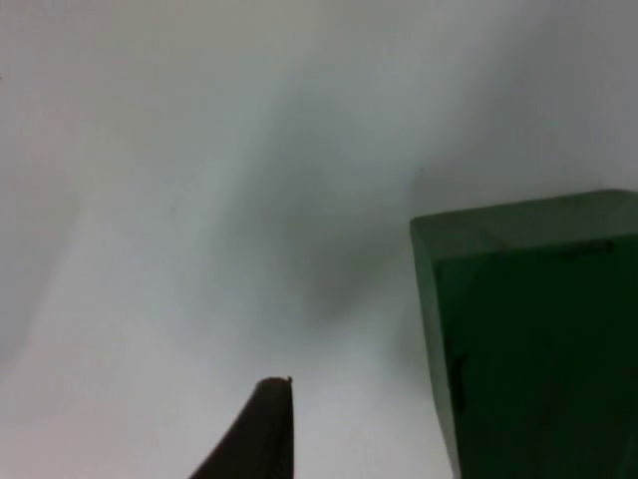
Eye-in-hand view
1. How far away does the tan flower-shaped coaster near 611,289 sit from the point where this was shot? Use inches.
Not in frame
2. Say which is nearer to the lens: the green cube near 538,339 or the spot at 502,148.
green cube near 538,339
